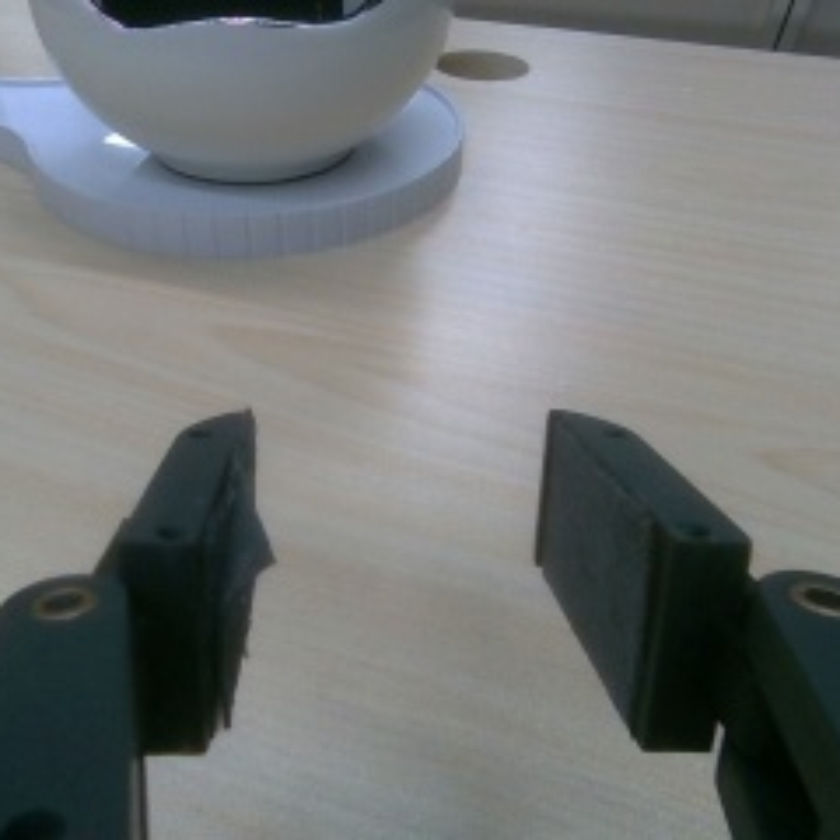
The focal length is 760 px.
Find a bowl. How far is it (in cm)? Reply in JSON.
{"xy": [239, 78], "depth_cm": 21.0}
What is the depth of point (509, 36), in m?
0.428
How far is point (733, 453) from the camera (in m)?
0.182
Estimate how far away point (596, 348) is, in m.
0.212
